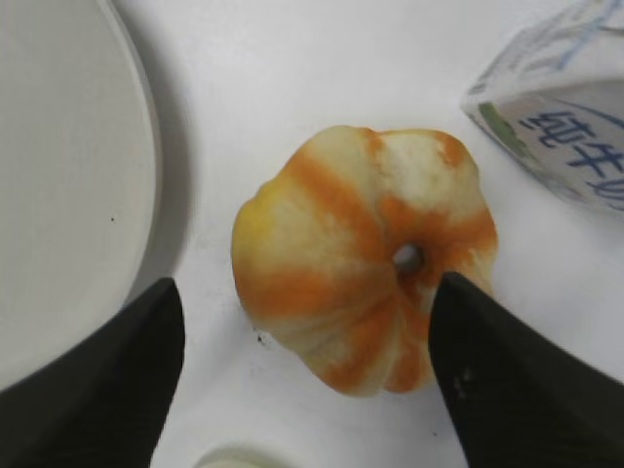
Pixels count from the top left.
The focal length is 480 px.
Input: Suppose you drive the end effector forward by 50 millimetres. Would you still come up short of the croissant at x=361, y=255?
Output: No.
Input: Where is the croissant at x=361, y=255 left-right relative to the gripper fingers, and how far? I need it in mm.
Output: 16 right
